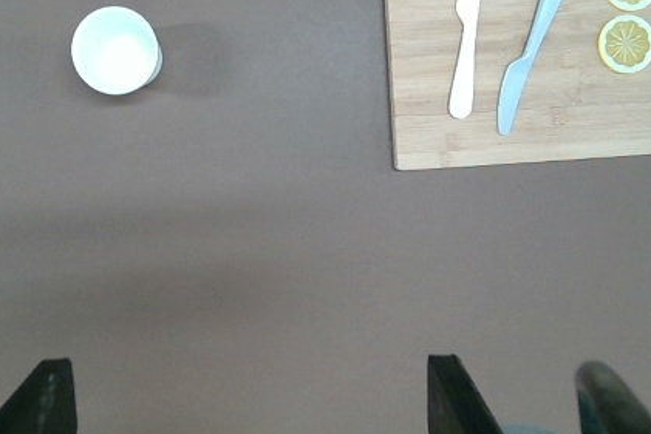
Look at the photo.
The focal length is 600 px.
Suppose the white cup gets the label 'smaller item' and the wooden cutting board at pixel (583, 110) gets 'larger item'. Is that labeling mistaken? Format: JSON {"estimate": "no"}
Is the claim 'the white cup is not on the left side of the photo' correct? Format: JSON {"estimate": "no"}
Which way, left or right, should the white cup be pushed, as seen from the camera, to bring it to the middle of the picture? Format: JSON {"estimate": "right"}
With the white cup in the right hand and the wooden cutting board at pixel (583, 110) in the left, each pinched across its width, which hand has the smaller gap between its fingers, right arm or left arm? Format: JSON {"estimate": "right arm"}
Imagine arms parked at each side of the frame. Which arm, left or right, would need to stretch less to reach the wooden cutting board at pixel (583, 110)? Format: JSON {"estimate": "right"}
